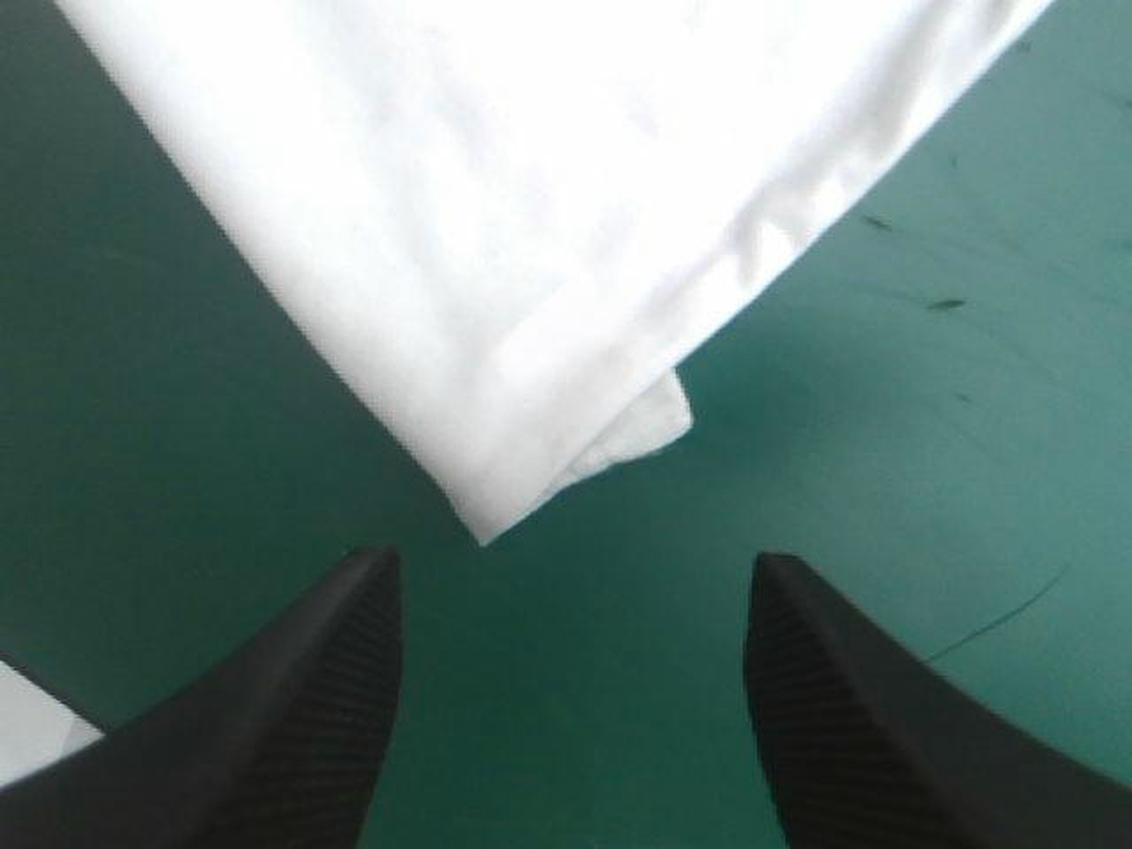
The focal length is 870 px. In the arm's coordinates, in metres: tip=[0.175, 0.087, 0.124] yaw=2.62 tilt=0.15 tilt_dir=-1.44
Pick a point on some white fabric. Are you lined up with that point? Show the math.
White fabric: at (504, 204)
Where the gripper would land: (592, 497)
Gap right in the image ≈ -0.016 m
Gap up in the image ≈ 0.054 m
Image right, in the arm's axes = (cos(yaw), sin(yaw)) = (cos(2.62), sin(2.62)) = (-0.867, 0.498)
Image up, in the arm's axes = (-sin(yaw), cos(yaw)) = (-0.498, -0.867)
Move = gap right × image right + gap up × image up = -0.016 × (-0.867, 0.498) + 0.054 × (-0.498, -0.867) = (-0.013, -0.055) m
Target = tip + move = (0.175, 0.087) + (-0.013, -0.055) = (0.162, 0.032) m
Length of the move = √((-0.013)² + (-0.055)²) = 0.057 m
Lined up (within 0.02 m)? 0.057 ≥ 0.02, so no
